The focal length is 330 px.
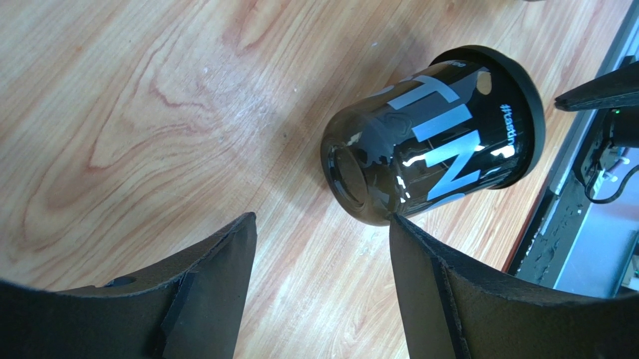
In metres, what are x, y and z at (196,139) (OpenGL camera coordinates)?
(-0.061, 0.021, -0.153)

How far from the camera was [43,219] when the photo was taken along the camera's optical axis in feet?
0.415

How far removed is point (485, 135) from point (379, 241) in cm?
11.5

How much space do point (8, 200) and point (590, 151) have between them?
1.860ft

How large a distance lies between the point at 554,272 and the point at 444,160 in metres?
0.418

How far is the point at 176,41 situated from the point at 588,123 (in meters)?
0.501

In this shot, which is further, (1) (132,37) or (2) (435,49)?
(2) (435,49)

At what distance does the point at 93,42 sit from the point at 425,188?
5.95 inches

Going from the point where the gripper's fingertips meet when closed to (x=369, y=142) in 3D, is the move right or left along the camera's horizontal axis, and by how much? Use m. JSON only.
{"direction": "right", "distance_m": 0.021}

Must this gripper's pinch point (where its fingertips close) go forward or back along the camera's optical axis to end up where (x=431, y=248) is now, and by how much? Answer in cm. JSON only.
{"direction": "back", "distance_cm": 4.9}

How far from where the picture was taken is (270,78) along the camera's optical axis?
16.9 centimetres

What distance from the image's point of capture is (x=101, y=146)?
13.3cm

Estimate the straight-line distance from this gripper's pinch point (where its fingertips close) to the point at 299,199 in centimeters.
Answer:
4.7

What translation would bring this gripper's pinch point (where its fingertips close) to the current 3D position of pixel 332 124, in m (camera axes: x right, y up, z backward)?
(0.005, 0.049, -0.017)

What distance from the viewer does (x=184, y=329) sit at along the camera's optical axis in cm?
7.3

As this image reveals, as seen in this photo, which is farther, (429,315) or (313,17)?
(313,17)

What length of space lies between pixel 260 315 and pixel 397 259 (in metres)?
0.103

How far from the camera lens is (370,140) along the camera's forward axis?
0.147 m

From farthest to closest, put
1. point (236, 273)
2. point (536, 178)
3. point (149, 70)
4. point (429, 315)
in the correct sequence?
point (536, 178) > point (149, 70) > point (236, 273) > point (429, 315)

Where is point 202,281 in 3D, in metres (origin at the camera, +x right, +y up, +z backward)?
(-0.031, -0.026, -0.083)

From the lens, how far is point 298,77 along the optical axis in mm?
178

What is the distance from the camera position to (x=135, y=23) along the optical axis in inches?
5.17

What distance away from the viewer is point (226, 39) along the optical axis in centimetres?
15.3

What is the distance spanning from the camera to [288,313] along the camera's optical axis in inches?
8.04

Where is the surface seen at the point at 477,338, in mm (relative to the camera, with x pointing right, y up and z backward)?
(30, -31, -64)

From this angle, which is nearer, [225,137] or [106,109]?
[106,109]

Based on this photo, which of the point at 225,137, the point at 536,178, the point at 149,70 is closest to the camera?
the point at 149,70
